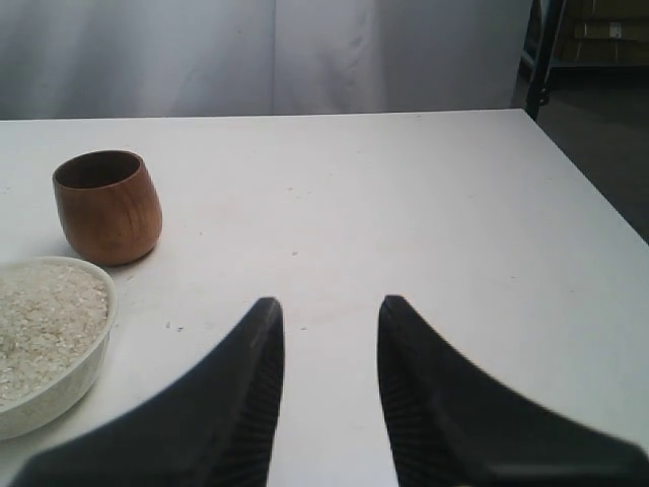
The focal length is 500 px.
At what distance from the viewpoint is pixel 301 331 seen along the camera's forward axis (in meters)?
0.359

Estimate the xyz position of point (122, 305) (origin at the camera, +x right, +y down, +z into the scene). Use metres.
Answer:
(-0.151, 0.062, 0.378)

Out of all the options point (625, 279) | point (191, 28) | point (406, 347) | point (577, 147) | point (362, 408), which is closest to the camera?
point (406, 347)

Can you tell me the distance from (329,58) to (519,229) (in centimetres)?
48.6

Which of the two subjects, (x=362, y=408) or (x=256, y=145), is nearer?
(x=362, y=408)

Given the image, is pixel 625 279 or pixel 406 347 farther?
pixel 625 279

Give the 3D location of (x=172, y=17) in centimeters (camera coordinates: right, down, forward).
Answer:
(-24.1, -32.9, 80.7)

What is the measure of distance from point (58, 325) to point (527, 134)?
558 mm

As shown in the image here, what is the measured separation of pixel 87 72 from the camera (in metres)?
0.845

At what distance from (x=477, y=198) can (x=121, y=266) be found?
1.119ft

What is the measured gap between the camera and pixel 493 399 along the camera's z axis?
7.2 cm

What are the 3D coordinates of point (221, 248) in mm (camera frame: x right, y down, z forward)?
(-89, 22, 437)

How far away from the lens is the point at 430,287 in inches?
15.60

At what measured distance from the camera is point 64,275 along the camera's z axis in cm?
32.7

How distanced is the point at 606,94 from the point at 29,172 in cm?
300.4

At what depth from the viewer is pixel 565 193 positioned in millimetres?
516

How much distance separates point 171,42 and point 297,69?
0.689 feet

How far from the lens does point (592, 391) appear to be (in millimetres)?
319

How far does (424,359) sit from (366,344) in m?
0.269

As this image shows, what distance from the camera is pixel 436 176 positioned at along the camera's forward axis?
54.4 cm

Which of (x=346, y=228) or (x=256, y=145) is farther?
(x=256, y=145)

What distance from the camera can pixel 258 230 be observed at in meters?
0.459

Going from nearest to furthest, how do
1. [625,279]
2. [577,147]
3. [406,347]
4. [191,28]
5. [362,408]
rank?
[406,347] → [362,408] → [625,279] → [191,28] → [577,147]
